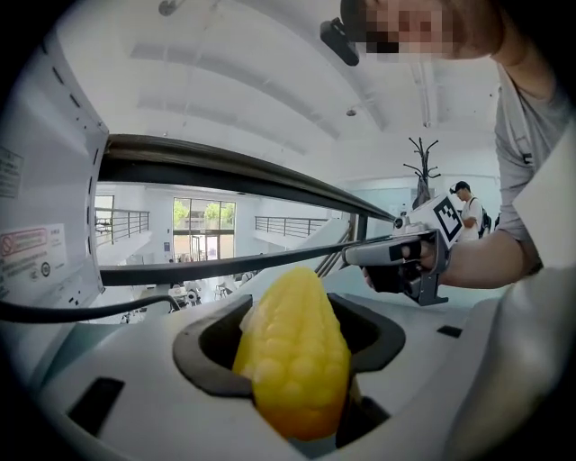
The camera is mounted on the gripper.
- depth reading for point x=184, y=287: 4.4 m
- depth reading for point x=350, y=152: 3.6 m
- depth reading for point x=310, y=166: 4.7 m
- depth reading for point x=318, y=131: 3.6 m
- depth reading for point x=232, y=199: 6.8 m
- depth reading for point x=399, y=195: 4.0 m
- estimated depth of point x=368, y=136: 3.2 m
